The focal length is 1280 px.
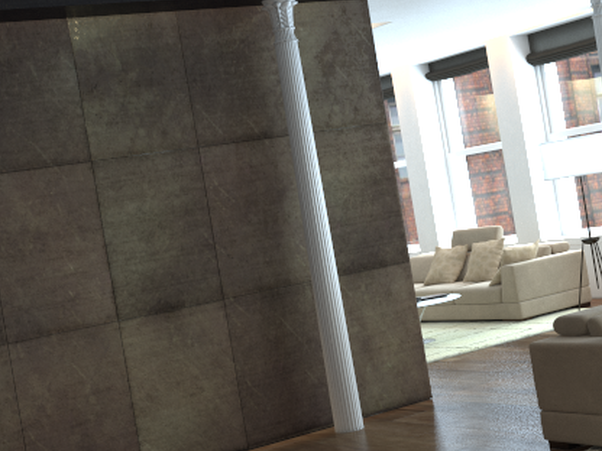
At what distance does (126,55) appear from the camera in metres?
8.11

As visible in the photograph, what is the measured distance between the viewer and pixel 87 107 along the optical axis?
313 inches

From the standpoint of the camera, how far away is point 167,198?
8.20 meters

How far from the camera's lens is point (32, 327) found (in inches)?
302

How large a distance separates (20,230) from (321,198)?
1986 millimetres

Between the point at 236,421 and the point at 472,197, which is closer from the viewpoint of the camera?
the point at 236,421

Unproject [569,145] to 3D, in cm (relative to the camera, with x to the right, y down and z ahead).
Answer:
(255, -76, 1216)

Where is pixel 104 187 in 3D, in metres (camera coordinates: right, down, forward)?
(-1.22, -0.24, 7.97)

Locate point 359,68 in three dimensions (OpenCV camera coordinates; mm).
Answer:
(414, -1108, 9056)

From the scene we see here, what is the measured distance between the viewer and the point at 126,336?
798 centimetres

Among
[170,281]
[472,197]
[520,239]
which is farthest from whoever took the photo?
[472,197]

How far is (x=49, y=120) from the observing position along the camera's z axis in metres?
7.81

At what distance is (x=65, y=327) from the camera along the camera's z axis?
777 centimetres

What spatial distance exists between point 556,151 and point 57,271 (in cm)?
601

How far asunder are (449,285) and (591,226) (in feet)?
5.79

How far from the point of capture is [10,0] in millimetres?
7286

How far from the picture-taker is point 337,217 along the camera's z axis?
887cm

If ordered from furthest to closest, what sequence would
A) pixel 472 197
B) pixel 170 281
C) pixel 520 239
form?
pixel 472 197 → pixel 520 239 → pixel 170 281

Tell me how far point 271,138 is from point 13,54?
1833 millimetres

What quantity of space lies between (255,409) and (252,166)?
5.27 ft

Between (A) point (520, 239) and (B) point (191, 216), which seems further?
(A) point (520, 239)

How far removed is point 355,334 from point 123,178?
78.9 inches
